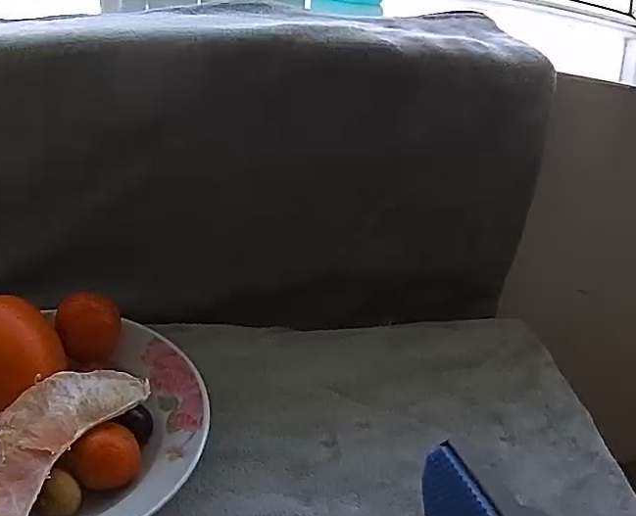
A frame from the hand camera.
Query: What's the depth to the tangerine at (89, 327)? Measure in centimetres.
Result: It's roughly 31.4 cm from the lens.
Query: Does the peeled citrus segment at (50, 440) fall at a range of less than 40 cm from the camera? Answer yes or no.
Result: yes
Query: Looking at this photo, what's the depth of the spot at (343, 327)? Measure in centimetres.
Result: 44.5 cm.
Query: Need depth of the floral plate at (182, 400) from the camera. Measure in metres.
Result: 0.306 m, roughly.
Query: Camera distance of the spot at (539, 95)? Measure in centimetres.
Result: That's 38.4 cm.
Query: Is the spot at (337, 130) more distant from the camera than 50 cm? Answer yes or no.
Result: no
